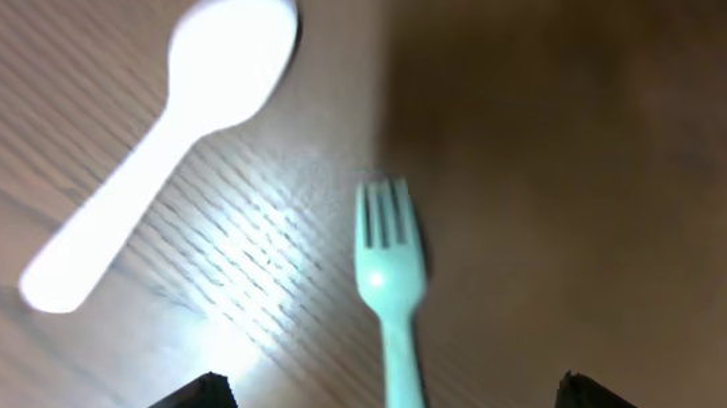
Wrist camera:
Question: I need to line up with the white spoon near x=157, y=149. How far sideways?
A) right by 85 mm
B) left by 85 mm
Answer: B

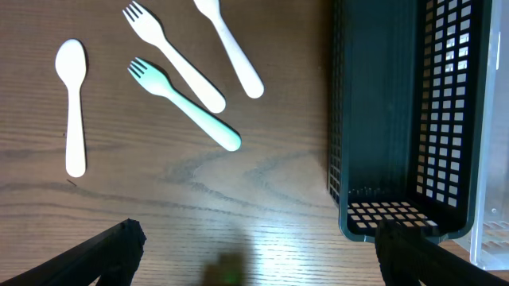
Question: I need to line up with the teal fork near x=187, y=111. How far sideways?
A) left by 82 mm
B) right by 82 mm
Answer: A

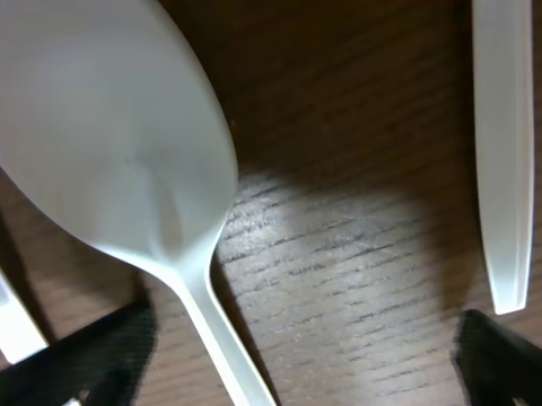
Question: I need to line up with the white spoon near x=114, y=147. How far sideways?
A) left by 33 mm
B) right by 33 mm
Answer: A

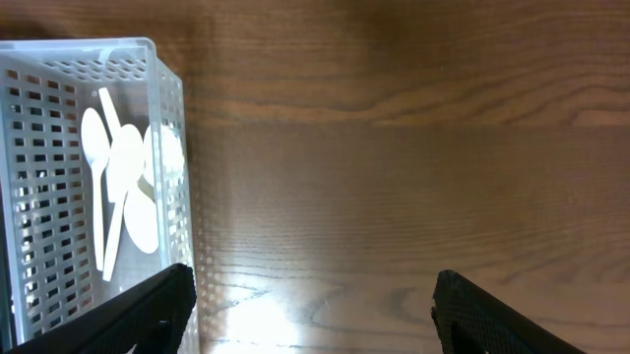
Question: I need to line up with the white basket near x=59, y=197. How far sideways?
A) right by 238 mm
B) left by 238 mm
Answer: B

